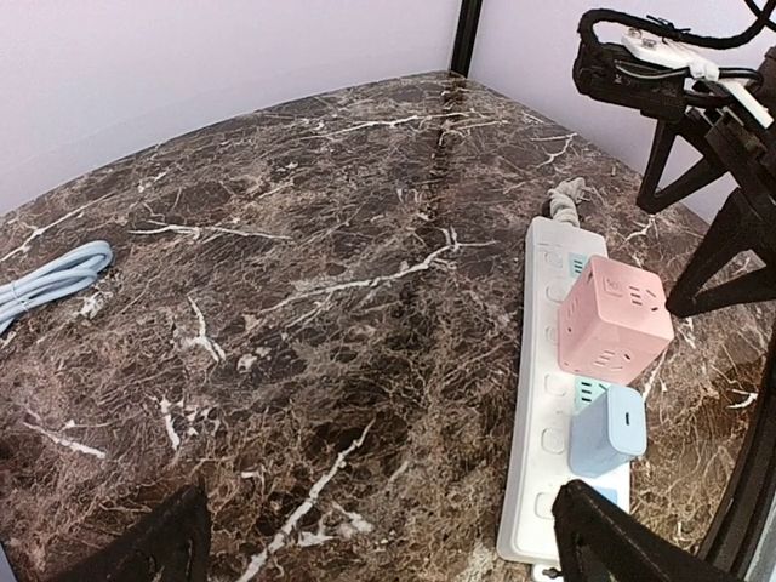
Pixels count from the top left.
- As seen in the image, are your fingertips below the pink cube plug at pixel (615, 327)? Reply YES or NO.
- YES.
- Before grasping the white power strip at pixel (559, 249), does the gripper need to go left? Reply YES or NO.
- NO.
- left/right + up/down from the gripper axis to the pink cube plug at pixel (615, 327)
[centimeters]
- The in-plane displacement from the gripper axis to the pink cube plug at pixel (615, 327) amounts to 13.8 cm right and 2.1 cm down.
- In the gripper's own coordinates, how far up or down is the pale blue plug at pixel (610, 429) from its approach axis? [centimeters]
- The gripper's vertical error to the pale blue plug at pixel (610, 429), expressed in its own frame, is 5.5 cm down.
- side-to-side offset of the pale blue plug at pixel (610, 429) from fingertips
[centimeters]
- Laterally, the pale blue plug at pixel (610, 429) lies away from the gripper tips by 11.9 cm right.
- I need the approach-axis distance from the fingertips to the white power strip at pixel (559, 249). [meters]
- The axial distance from the jaws to the white power strip at pixel (559, 249) is 0.271 m.
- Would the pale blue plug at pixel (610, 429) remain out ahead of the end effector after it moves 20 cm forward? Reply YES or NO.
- NO.
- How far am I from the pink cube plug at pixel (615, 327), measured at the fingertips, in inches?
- The gap from the gripper tips to the pink cube plug at pixel (615, 327) is around 7.5 in.
